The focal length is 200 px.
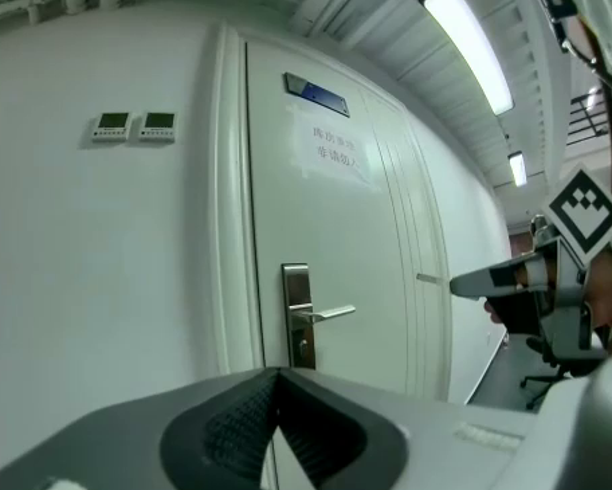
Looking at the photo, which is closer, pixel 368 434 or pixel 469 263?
pixel 368 434

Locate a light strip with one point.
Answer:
[465, 46]

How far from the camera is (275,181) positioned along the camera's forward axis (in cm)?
50.3

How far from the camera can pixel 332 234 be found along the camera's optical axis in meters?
0.57

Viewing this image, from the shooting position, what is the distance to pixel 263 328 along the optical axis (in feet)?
1.32

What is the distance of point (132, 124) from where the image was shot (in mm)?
332

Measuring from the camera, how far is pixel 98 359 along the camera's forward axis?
8.43 inches

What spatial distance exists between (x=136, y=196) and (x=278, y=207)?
0.31 m

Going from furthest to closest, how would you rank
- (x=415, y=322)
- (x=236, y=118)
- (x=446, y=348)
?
(x=446, y=348) > (x=415, y=322) > (x=236, y=118)

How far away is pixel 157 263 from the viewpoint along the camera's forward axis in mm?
319

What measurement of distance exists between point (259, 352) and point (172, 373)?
184mm

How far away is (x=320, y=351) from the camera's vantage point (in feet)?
1.54

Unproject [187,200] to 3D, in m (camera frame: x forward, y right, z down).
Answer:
(0.375, -0.241, -0.097)

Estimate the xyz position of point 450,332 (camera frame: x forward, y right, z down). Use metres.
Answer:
(0.861, 0.734, 0.409)

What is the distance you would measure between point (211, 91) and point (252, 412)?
64.9 cm

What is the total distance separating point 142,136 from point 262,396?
528mm

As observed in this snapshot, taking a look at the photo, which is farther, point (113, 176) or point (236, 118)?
point (236, 118)

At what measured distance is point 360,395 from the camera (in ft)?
0.22
